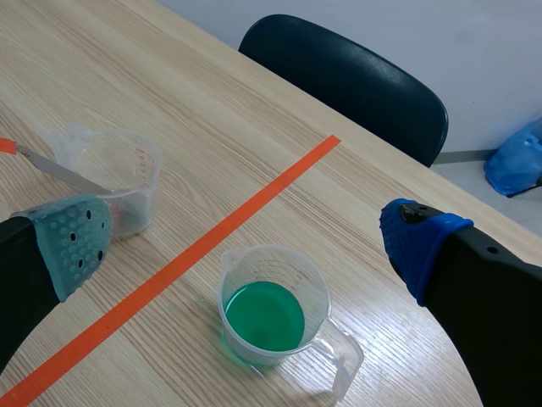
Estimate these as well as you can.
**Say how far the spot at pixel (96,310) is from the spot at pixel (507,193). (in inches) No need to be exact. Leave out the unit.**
75

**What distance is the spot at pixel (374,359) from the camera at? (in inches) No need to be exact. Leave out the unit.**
13

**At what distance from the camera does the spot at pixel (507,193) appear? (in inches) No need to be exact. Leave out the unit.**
65

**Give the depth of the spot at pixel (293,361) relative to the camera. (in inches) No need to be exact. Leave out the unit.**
13

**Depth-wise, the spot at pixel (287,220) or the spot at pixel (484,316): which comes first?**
spot at pixel (484,316)

